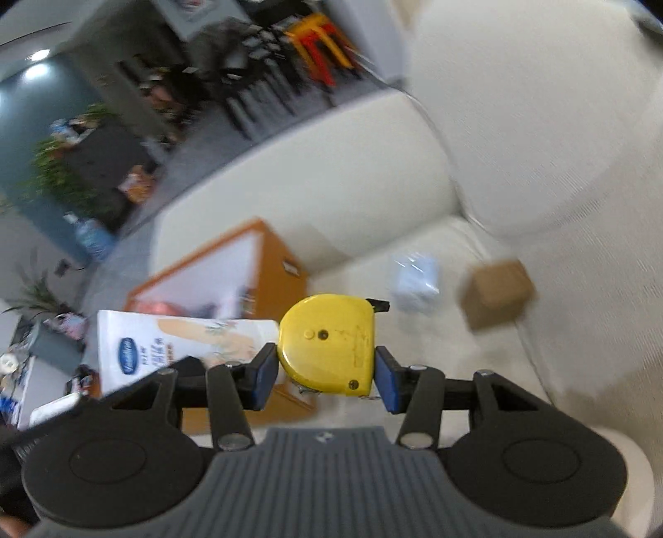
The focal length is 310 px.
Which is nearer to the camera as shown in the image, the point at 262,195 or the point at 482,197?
the point at 482,197

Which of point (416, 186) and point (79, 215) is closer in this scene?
point (416, 186)

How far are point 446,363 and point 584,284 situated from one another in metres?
0.177

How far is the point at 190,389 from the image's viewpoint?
8.1 cm

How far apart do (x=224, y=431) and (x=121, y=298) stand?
2129mm

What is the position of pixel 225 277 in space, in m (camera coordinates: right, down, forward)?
(-0.166, -0.004, 0.471)

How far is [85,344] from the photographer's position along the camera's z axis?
1.664m

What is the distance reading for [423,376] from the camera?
8.8cm

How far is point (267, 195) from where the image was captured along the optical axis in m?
0.527

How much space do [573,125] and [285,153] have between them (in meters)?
0.480

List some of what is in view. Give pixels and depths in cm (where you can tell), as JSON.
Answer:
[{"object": "brown cardboard box", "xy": [495, 292], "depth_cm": 25.7}, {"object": "yellow tape measure", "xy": [327, 346], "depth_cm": 12.1}, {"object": "small clear cube box", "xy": [414, 284]}, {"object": "cream sofa", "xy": [332, 166], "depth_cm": 49.6}]

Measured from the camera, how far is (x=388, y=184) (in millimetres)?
461

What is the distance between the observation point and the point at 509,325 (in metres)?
0.294

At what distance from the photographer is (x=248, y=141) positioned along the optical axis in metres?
2.139

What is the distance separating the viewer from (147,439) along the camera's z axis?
0.050m

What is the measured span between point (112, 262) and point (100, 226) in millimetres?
550

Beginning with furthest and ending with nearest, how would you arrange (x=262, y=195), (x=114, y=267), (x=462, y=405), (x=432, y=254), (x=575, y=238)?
1. (x=114, y=267)
2. (x=262, y=195)
3. (x=432, y=254)
4. (x=575, y=238)
5. (x=462, y=405)

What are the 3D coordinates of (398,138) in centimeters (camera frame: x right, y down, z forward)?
(11.3, -23.5, 46.5)
